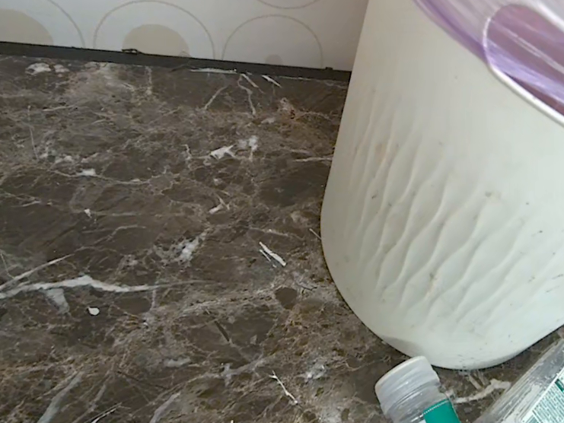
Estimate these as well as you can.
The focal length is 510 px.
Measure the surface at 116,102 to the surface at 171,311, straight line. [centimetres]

Approximately 18.5 cm.

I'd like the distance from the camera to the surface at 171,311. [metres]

That's 0.379 m.

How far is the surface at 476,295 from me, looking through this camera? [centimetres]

About 28.1 cm from the camera.

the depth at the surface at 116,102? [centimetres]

That's 47.1 cm.

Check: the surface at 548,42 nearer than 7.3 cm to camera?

No.

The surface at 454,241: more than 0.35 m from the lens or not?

No.

